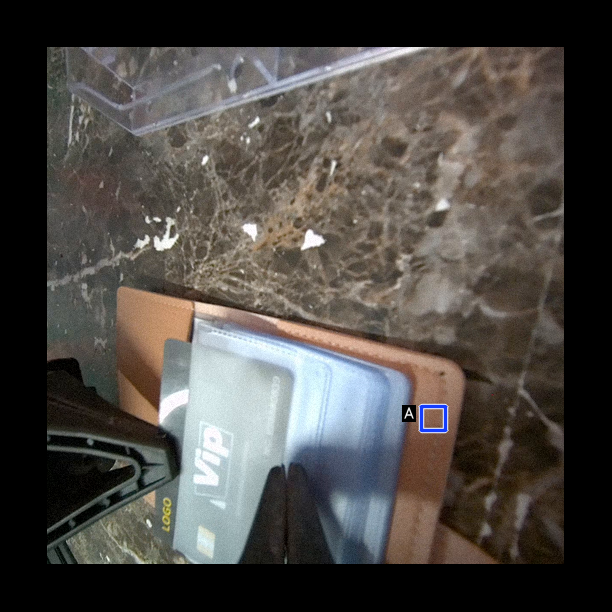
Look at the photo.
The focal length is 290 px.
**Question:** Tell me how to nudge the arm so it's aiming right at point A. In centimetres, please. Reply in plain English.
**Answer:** Shift 3.7cm to the right and 3.3cm up.

